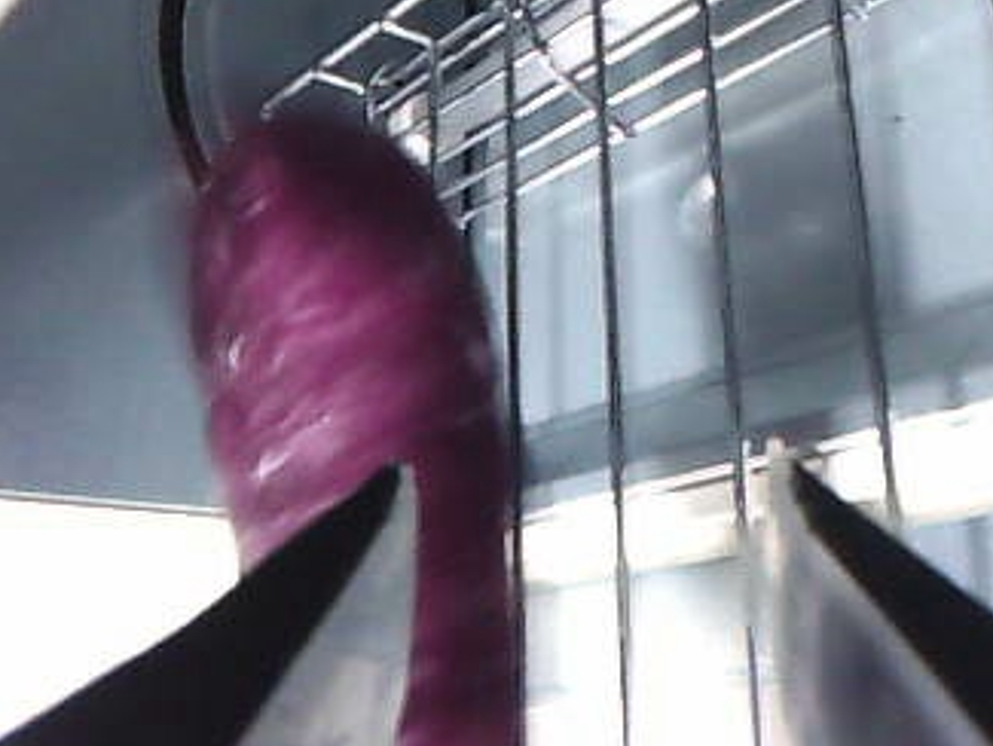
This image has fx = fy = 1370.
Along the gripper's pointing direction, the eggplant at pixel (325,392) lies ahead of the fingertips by 7.3 centimeters.
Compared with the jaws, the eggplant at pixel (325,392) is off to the left.
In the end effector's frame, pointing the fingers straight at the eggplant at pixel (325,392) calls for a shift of 4.1 centimeters left and 2.2 centimeters down.
